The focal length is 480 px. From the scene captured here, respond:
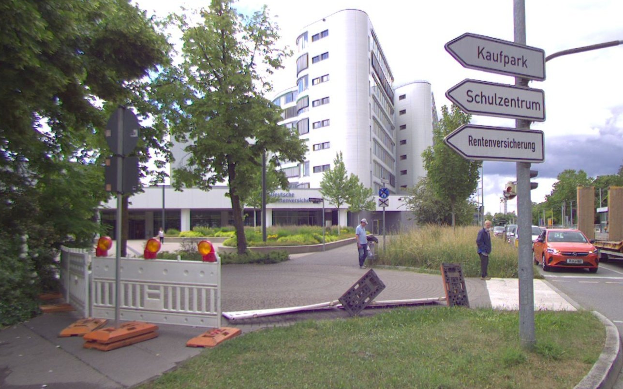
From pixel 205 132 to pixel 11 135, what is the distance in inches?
349

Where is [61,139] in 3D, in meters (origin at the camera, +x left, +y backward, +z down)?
(6.12, -12.26, -1.28)

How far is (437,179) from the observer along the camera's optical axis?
2408cm

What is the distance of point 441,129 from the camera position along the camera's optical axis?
24.7m

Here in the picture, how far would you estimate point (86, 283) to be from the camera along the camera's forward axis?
7.40 m

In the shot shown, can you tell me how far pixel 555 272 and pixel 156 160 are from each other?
16.3 meters

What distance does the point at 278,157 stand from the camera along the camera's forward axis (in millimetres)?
19696

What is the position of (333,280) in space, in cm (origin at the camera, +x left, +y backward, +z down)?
(-63, -1339, 232)

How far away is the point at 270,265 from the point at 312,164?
56319 mm

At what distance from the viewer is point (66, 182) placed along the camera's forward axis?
10.9 meters

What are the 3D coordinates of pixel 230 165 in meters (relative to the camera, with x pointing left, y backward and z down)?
(3.49, -21.44, -1.20)

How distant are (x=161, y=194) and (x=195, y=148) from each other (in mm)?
36730

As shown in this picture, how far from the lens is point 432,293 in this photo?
1045 cm

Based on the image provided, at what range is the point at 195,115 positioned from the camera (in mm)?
22890

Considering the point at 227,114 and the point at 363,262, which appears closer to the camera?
the point at 363,262

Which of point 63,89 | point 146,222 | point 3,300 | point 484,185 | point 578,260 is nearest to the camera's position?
point 3,300

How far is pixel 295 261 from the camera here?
19.5 m

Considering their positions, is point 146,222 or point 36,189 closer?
point 36,189

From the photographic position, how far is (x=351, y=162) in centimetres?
6890

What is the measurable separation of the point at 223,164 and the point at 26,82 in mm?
15503

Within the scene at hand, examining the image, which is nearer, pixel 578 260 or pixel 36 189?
pixel 36 189

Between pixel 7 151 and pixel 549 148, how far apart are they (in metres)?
11.6

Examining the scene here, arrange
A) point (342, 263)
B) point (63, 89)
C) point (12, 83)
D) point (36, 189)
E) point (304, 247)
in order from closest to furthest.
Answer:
point (12, 83), point (63, 89), point (36, 189), point (342, 263), point (304, 247)
